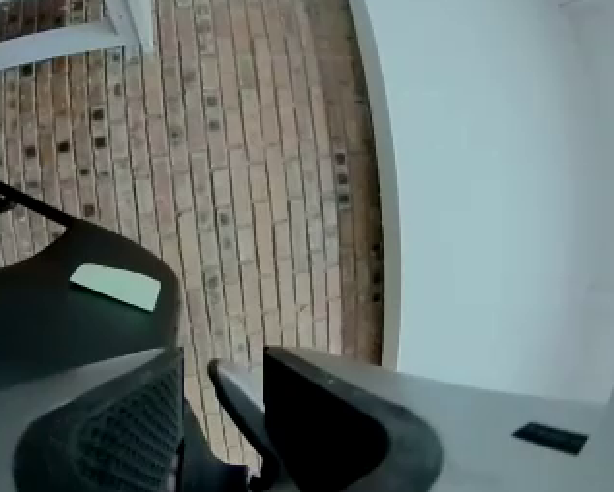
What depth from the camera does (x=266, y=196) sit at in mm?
862

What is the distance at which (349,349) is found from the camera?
1.082 meters

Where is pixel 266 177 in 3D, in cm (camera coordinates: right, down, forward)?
(-11.6, -20.5, 85.2)

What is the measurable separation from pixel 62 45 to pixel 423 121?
100.1 centimetres

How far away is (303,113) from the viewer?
2.844ft

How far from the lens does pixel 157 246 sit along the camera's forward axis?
759mm

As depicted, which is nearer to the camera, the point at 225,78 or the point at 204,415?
the point at 225,78

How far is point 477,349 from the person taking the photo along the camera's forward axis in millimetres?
1165

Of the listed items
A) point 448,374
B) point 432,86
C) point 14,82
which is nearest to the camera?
point 14,82

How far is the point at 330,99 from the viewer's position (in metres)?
0.896

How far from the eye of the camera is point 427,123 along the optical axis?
2.887 feet

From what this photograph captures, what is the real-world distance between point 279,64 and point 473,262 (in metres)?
0.941

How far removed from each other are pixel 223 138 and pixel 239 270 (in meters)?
0.398

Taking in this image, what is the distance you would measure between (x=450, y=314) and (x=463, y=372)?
12.42 inches

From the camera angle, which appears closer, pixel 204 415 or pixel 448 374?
pixel 204 415

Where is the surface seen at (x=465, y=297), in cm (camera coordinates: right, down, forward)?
(57.7, 19.0, 106.9)

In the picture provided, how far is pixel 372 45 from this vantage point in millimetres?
794

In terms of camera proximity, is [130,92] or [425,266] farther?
[425,266]

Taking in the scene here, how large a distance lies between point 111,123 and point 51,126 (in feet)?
0.615

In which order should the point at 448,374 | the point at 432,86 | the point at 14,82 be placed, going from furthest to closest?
the point at 448,374 → the point at 432,86 → the point at 14,82

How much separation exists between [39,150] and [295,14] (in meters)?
0.925

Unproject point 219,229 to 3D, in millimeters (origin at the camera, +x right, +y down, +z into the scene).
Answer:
(-250, -45, 823)

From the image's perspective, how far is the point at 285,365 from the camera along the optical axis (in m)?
0.090
